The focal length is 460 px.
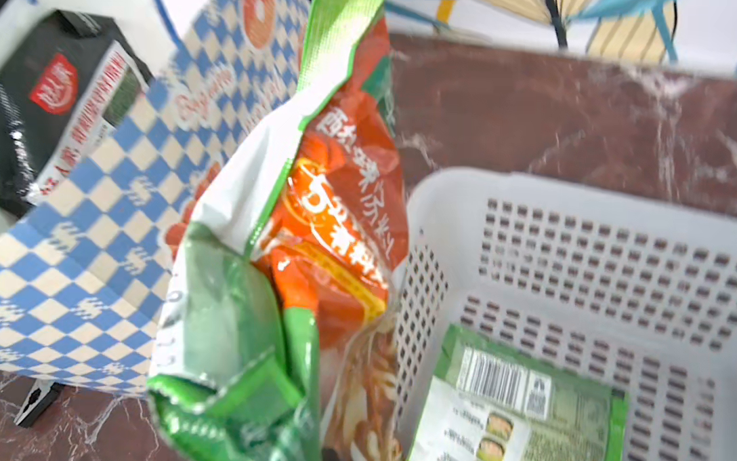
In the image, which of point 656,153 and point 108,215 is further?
point 656,153

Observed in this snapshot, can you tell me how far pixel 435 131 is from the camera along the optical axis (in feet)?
1.734

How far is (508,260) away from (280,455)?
341 millimetres

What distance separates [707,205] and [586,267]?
6.18 inches

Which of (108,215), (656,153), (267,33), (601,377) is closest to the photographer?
(108,215)

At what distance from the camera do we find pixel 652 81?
20.37 inches

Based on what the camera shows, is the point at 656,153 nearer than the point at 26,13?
No

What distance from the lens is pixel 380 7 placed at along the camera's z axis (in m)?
0.125

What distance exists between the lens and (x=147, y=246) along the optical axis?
0.211 metres

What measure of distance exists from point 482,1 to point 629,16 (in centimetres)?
16.0

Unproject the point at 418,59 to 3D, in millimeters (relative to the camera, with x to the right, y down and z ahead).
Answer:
(59, -208, 600)

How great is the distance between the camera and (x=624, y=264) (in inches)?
13.60

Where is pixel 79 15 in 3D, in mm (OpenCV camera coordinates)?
(-228, -157, 324)

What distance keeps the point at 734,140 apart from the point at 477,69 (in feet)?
0.822

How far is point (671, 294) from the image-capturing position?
34.5 cm

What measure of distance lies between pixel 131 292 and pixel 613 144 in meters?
0.457

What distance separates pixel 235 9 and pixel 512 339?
310mm

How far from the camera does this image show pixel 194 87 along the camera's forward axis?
8.48 inches

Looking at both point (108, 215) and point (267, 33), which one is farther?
point (267, 33)

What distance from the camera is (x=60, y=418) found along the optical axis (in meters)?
0.413

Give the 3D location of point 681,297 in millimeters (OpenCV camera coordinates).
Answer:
(207, 41, 343)

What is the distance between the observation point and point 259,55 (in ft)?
0.900

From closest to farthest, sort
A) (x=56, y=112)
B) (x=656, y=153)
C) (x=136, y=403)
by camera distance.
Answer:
(x=56, y=112), (x=136, y=403), (x=656, y=153)
